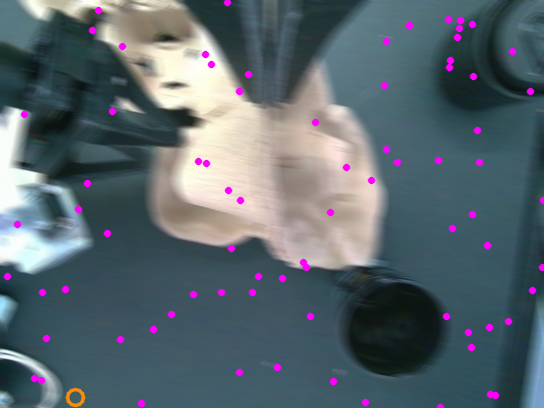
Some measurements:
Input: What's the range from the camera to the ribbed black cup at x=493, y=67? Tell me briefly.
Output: Looks like 266 millimetres.
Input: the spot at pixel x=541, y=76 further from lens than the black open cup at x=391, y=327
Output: No
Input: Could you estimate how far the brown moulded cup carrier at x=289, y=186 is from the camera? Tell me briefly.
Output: Maybe 141 millimetres.
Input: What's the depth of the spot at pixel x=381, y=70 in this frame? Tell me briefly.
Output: Close to 342 millimetres.
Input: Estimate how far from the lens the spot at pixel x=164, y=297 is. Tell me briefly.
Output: About 386 millimetres.
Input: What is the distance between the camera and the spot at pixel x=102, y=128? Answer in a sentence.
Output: The depth is 182 millimetres.
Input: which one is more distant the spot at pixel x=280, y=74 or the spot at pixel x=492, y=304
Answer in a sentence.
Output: The spot at pixel x=492, y=304 is more distant.
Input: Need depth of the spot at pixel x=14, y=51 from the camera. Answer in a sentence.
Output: I'd say 178 millimetres.
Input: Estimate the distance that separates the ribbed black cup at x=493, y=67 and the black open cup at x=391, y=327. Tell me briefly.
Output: Somewhere around 248 millimetres.
